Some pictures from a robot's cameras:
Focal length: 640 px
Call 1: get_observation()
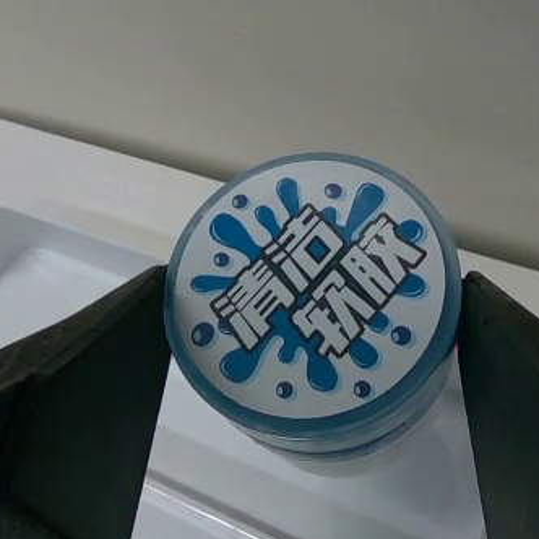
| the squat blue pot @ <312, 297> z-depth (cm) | 13 |
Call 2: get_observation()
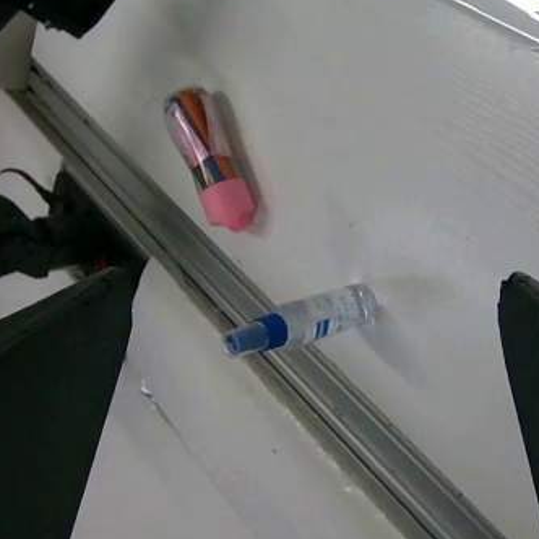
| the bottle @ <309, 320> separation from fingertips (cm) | 29 |
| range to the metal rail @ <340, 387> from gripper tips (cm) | 39 |
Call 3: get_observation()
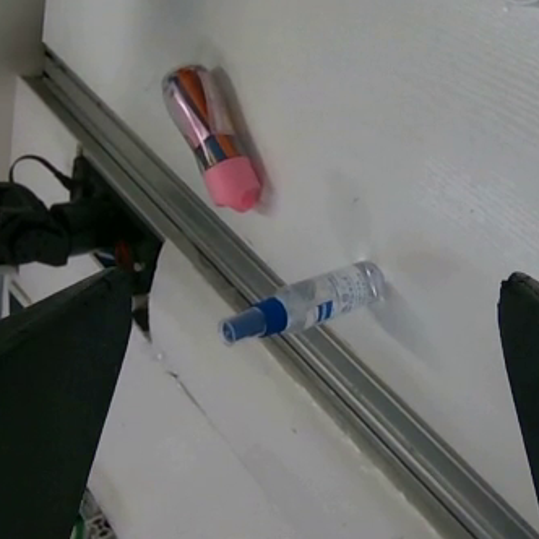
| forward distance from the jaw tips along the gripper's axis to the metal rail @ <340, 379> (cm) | 14 |
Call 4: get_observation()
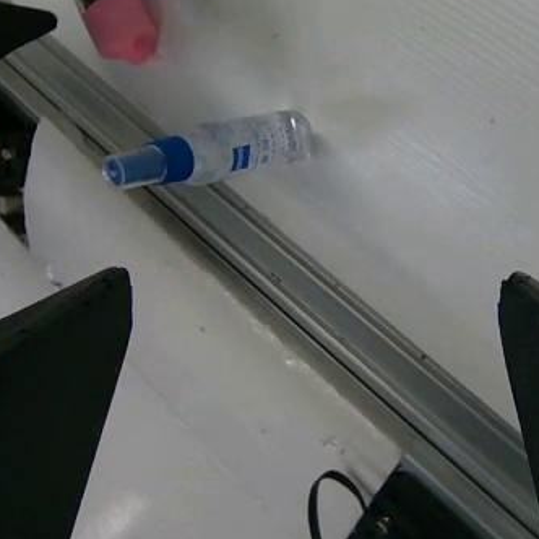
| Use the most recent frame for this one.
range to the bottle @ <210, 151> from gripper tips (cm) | 19 |
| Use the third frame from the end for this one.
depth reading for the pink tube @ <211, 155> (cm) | 55 |
